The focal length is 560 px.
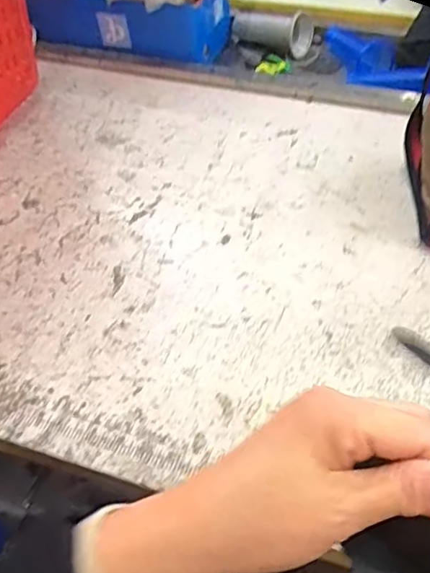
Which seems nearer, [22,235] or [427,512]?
[427,512]

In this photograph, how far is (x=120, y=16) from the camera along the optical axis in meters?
0.807

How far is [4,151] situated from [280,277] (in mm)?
408

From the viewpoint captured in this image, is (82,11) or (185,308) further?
(82,11)

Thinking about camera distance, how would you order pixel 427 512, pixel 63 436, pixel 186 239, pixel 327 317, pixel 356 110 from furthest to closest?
pixel 356 110, pixel 186 239, pixel 327 317, pixel 63 436, pixel 427 512

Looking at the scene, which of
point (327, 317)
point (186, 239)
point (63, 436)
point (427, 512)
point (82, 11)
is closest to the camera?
point (427, 512)

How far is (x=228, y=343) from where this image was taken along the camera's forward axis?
1.672 feet

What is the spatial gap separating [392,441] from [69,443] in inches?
12.08

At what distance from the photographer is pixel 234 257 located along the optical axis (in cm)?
57.4

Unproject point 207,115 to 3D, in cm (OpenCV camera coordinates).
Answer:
(-0.9, -22.4, 74.1)

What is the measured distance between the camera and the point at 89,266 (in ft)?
1.930

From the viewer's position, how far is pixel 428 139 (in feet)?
1.796

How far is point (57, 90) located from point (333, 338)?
21.88 inches

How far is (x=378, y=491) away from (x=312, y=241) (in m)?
0.381

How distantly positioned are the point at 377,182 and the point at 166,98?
0.318 meters

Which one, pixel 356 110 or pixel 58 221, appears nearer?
pixel 58 221

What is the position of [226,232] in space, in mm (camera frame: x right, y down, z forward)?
(13, -57, 599)

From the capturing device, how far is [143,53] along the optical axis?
82.3 cm

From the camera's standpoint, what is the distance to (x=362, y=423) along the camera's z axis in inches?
9.09

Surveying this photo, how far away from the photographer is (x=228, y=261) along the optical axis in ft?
1.873

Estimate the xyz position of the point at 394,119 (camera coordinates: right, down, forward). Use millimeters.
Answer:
(227, -211, 696)

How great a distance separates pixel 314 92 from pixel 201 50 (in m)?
0.183

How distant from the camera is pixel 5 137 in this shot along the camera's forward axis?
74.9 cm
